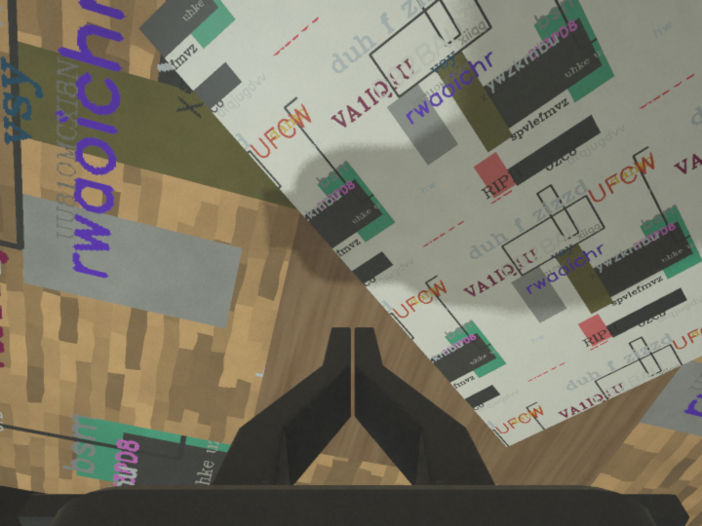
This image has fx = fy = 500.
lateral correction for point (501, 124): 6 cm to the right.
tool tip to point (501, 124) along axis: 9 cm.
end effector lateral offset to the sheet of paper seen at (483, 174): 6 cm to the right.
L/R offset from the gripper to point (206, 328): 8 cm to the left.
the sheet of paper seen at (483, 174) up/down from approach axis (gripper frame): 3 cm up.
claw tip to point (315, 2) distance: 13 cm.
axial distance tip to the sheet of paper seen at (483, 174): 9 cm.
